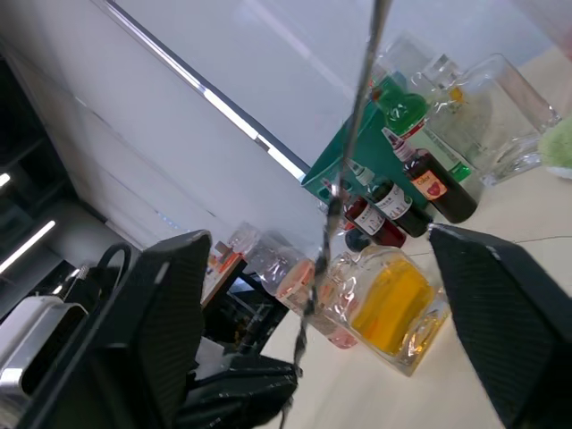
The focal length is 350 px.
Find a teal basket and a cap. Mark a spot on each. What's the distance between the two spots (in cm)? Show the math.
Teal basket: at (374, 154), depth ≈ 49.1 cm
Cap: at (404, 151), depth ≈ 41.5 cm
Offset in the image plane ≈ 2.0 cm
Depth offset = 49.1 − 41.5 = 7.6 cm
Straight-line distance = √(offset in the image plane² + depth offset²) = √(2.0² + 7.6²) = 7.9 cm
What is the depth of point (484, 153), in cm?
40.8
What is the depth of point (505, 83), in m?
0.360
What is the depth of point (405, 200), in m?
0.466
